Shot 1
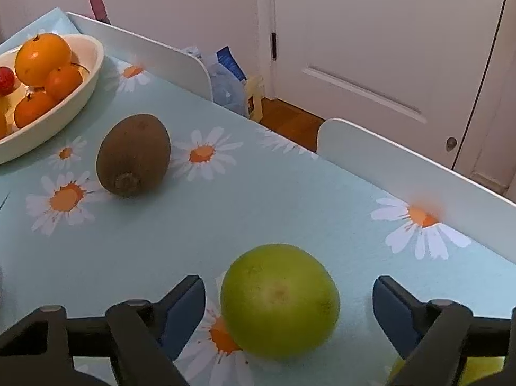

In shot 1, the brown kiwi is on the left.
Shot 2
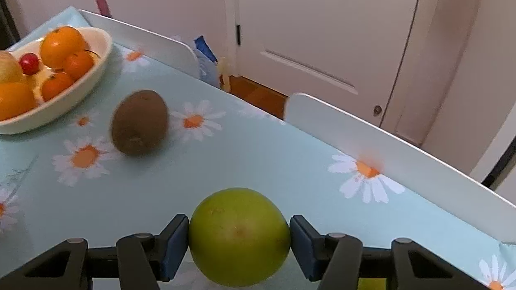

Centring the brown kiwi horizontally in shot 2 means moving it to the right.
